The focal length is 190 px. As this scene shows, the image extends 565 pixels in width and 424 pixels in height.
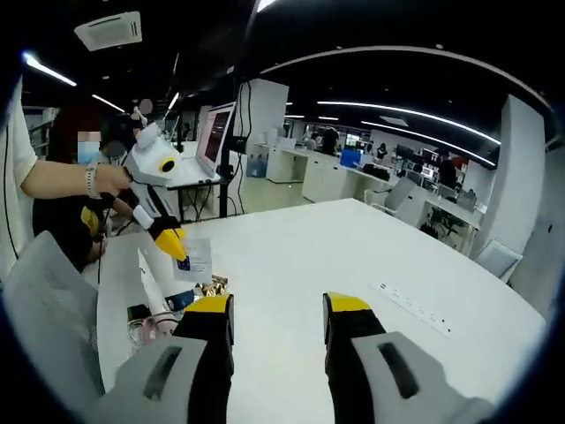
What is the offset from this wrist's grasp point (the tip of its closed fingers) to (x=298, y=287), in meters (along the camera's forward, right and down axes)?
(0.242, 0.029, 0.104)

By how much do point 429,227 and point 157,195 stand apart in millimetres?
3478

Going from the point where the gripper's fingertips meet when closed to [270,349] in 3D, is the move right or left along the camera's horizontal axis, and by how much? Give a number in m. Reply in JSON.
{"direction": "left", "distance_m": 0.026}

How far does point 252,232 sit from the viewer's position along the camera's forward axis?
0.551 metres

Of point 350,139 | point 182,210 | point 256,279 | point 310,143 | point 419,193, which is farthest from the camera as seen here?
point 350,139

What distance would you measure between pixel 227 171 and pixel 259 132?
3788mm

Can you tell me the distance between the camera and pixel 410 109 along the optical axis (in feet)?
10.406

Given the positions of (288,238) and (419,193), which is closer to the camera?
(288,238)

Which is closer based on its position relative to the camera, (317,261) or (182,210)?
(317,261)

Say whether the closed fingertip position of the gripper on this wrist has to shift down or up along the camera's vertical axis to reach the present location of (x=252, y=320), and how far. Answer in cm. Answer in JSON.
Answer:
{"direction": "down", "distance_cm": 13.0}

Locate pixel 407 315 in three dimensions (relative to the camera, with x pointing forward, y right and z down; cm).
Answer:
(29.2, 28.0, 22.8)

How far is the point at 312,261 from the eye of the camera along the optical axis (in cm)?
46.2

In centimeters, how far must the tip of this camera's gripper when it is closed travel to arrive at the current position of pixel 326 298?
3.1

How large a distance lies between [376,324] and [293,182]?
12.710 ft

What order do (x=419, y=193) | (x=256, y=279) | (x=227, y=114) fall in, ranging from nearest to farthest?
(x=256, y=279) < (x=227, y=114) < (x=419, y=193)

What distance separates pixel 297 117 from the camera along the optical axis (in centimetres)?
498.1

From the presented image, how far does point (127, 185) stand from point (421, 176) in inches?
157.46

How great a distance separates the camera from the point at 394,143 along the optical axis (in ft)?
14.574

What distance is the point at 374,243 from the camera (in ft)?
1.918

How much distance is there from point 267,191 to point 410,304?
9.976 ft

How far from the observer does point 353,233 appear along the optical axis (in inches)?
25.01

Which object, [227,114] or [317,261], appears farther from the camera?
[227,114]

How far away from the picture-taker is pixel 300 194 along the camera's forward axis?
10.894ft

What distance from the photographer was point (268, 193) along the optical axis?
3.191m

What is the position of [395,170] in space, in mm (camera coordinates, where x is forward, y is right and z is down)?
(4214, 3075, -1126)

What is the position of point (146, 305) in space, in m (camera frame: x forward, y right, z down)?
(0.244, -0.242, 0.169)

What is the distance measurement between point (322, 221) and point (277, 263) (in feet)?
1.065
